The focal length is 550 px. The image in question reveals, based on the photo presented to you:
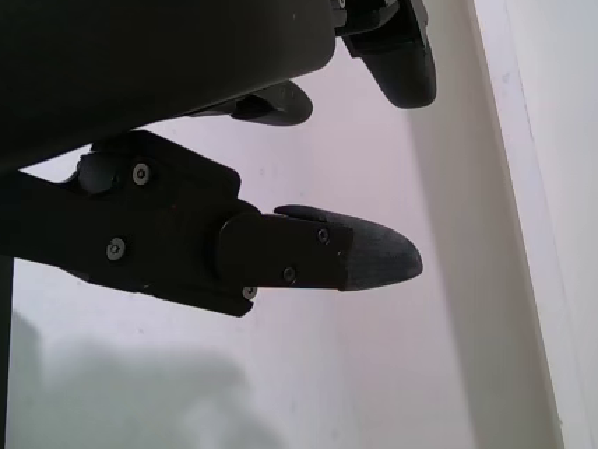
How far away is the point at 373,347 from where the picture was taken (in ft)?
1.767

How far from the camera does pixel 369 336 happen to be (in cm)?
53.9

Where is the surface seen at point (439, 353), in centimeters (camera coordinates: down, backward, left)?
(12.0, -52.5, -13.1)

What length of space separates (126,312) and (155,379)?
0.148 feet

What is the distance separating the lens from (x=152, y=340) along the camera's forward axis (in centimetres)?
31.5

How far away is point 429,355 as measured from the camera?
527 millimetres

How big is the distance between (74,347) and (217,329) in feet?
0.394

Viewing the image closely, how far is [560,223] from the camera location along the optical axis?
0.523m

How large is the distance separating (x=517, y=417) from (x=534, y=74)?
1.055 feet

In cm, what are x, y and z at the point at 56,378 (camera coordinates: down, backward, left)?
(7.0, -25.4, 11.1)

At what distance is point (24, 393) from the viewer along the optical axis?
0.778 feet

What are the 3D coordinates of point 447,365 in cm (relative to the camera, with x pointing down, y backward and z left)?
(13.1, -52.4, -13.9)

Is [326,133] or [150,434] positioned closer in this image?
[150,434]

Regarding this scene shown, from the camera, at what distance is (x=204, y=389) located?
0.354 meters

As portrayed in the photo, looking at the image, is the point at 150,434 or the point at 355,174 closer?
the point at 150,434

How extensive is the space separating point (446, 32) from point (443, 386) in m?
0.336

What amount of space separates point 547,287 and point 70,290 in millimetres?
398

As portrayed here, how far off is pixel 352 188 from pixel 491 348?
19.6cm

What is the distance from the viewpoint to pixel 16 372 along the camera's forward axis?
0.234 metres

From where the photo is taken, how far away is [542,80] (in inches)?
20.65

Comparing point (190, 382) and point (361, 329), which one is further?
point (361, 329)
